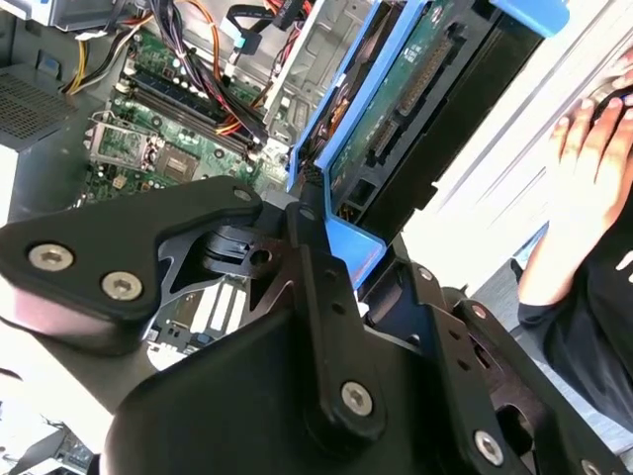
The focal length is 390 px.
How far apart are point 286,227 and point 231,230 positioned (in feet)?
0.051

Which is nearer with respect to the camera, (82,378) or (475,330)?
(82,378)

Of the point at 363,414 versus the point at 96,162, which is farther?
the point at 96,162

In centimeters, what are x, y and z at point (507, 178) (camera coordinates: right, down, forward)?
(23.9, -7.0, 48.2)

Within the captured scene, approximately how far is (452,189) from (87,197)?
1.497ft

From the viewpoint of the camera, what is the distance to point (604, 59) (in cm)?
41.0

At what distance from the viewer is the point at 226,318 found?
1.647 ft

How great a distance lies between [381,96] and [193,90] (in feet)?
1.096

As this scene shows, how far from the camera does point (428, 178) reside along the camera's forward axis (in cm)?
12.2

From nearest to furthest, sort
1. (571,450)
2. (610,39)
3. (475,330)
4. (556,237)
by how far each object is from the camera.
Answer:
(571,450)
(475,330)
(610,39)
(556,237)

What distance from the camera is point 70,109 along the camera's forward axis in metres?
0.390

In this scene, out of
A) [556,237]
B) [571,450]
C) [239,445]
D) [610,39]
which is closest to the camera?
[239,445]

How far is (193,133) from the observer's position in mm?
439

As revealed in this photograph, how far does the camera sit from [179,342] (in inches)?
17.34

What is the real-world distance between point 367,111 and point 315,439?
0.108m

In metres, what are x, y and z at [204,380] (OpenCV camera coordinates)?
(-0.017, 0.022, 0.060)

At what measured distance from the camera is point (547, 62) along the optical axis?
1.354 feet

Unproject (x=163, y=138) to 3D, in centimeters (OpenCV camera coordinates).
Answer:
(-17.1, -11.1, 44.4)

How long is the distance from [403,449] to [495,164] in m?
0.472

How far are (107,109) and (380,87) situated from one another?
0.399 metres

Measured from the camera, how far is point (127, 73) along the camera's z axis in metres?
0.390

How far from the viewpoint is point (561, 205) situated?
0.487 meters

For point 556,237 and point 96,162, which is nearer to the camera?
point 96,162
